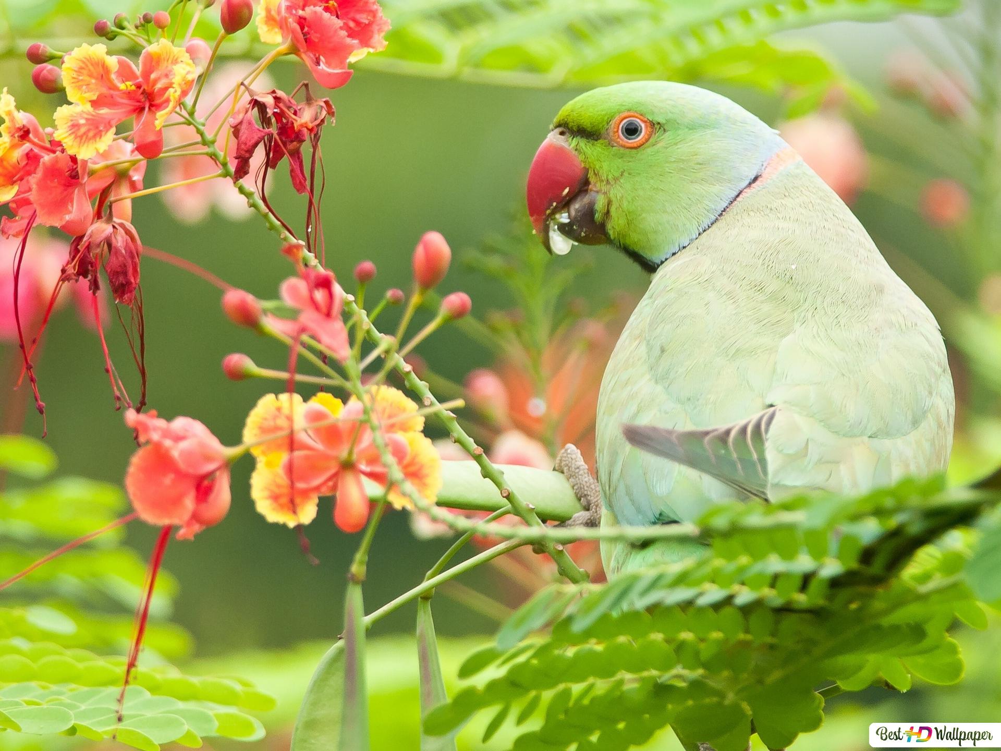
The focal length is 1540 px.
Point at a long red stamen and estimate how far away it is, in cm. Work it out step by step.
Pixel: (18, 322)
Edges: (28, 219), (42, 436)
Apparent size = √((42 - 28)² + (436 - 219)²) = 217 px
Actual size ≈ 4.2 cm
Distance = focal length · actual size / apparent size = 1540 · 4.2 / 217 = 29.8 cm
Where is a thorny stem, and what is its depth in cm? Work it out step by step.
Pixel: (476, 457)
Edges: (344, 300), (575, 581)
Apparent size = √((575 - 344)² + (581 - 300)²) = 364 px
Actual size ≈ 6.7 cm
Distance = focal length · actual size / apparent size = 1540 · 6.7 / 364 = 28.3 cm
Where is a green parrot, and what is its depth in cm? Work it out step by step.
Pixel: (735, 317)
Edges: (607, 89), (831, 489)
Apparent size = √((831 - 607)² + (489 - 89)²) = 458 px
Actual size ≈ 10.7 cm
Distance = focal length · actual size / apparent size = 1540 · 10.7 / 458 = 36.0 cm
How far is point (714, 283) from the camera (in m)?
0.37
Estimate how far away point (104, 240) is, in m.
0.28
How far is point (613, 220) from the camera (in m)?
0.43
